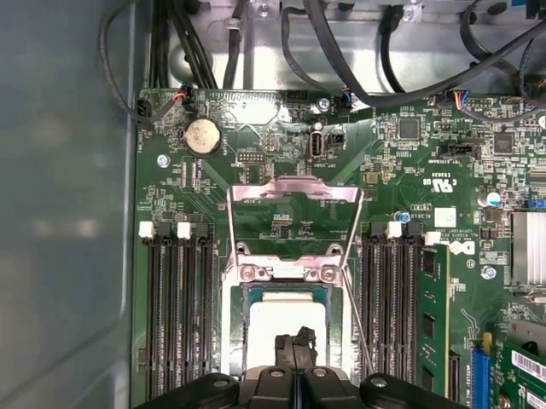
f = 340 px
Depth reading at the green motherboard seen at (401, 170)? Answer in a sentence. If something is missing from the image, reply missing. The camera depth at the green motherboard seen at (401, 170) is 20.2 centimetres.
How far away does the cpu sit from the point where this was shot? Answer in a sentence. If something is missing from the image, reply missing. The distance between the lens and the cpu is 19.1 centimetres.
the depth at pixel (440, 163)? Answer in a sentence. By my estimate, pixel (440, 163) is 20.3 centimetres from the camera.
